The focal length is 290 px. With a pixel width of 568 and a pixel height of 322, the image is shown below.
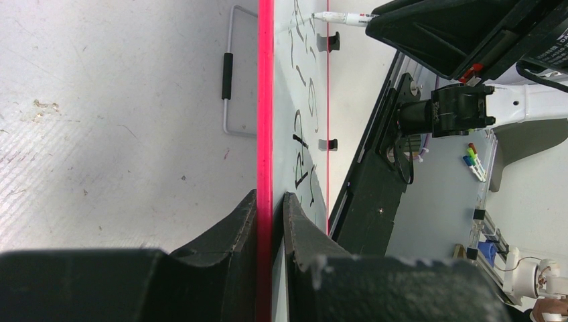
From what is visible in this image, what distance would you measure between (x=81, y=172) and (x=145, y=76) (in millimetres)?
106

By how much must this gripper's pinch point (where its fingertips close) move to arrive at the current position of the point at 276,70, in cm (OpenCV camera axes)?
(0.2, -5.9, -2.1)

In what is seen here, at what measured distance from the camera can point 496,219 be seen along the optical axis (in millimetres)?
2075

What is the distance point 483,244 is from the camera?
85.0 centimetres

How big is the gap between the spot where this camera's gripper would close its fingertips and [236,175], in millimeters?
198

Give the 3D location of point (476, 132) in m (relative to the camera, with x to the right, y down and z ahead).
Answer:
(0.569, -0.094, 0.841)

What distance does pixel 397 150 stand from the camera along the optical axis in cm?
54.6

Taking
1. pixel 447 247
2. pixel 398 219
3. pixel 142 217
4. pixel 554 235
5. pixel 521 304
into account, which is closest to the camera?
pixel 142 217

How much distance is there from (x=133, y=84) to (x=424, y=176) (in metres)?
0.588

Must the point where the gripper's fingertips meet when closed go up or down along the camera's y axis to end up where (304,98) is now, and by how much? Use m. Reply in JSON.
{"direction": "up", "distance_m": 0.063}

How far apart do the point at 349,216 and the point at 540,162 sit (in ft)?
7.812

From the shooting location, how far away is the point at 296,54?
0.570ft

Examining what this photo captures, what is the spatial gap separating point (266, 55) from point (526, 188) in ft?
8.568

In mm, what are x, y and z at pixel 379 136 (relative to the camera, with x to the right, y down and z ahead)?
(175, -51, 522)

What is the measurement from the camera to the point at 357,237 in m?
0.478

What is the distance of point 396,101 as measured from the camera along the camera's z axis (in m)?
0.552

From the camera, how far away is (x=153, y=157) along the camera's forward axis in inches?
11.15

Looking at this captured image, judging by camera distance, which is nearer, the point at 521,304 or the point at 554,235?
the point at 521,304

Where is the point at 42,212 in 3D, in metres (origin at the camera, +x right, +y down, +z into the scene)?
(-0.192, 0.038, 0.229)

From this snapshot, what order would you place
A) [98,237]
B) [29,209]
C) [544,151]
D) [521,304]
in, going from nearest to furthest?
[29,209] < [98,237] < [521,304] < [544,151]

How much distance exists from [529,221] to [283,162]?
2.498m

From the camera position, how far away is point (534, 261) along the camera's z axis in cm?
89.7

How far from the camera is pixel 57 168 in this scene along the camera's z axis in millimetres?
236

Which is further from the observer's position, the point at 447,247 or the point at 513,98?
the point at 447,247

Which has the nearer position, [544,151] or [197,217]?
[197,217]

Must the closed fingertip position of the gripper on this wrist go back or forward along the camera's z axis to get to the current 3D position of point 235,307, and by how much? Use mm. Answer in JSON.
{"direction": "back", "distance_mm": 78}

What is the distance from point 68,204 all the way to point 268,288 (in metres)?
0.217
